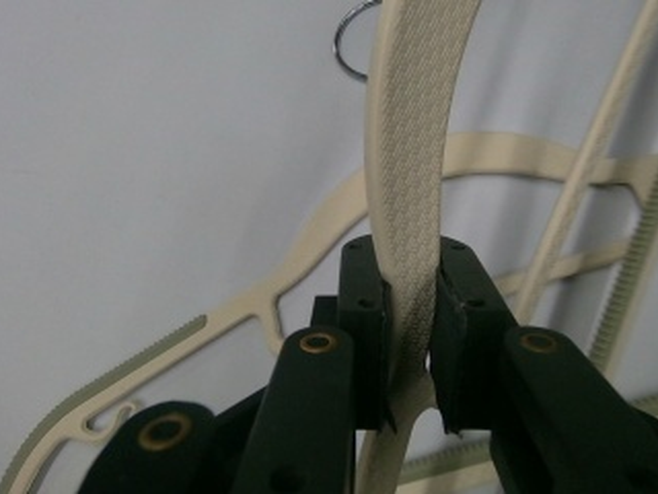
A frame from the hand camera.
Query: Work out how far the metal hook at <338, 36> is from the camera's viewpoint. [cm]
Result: 21.1 centimeters.
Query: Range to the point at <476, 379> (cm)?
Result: 7.6 centimeters.
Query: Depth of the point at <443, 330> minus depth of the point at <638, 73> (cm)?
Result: -8.2 centimeters.
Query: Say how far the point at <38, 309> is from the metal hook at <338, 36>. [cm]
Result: 19.1 centimeters.
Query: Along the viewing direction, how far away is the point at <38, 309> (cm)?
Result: 21.7 centimeters.
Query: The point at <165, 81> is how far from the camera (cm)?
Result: 23.4 centimeters.
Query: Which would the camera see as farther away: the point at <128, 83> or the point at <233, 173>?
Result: The point at <128, 83>.
